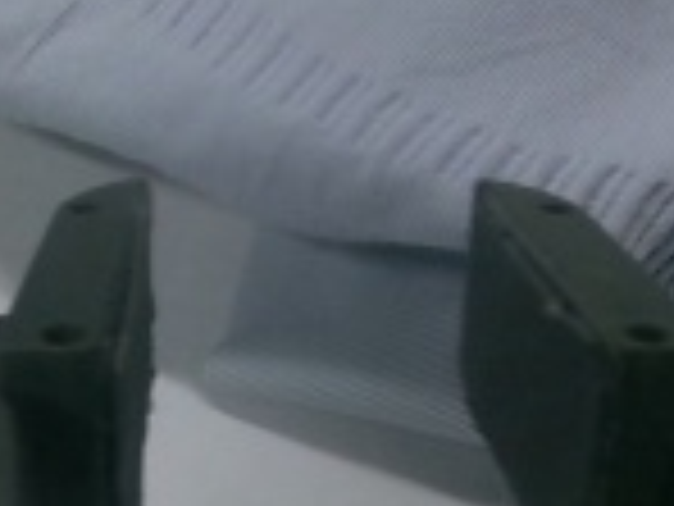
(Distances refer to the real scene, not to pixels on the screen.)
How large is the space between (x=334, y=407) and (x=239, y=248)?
4.0 centimetres

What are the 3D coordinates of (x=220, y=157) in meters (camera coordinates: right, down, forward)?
(-0.020, -0.017, 0.170)

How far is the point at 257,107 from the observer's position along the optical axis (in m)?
0.166

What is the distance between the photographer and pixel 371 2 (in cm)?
17.7

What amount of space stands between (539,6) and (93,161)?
0.099 m

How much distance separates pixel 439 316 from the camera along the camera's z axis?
184mm

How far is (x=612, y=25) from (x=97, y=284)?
4.90 inches

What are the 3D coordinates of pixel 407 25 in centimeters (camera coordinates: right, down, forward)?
(1.2, -4.0, 17.4)

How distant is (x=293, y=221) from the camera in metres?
0.174

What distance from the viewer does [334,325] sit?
7.28 inches

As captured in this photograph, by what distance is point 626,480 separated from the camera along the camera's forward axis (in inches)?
3.04

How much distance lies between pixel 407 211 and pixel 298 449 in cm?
4.4

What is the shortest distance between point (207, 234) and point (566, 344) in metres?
0.128

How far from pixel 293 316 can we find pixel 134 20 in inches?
2.44

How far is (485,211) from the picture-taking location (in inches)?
3.93

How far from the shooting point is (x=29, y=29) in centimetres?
17.6

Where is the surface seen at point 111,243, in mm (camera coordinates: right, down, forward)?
(-21, -1, 91)

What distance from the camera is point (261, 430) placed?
0.172 m
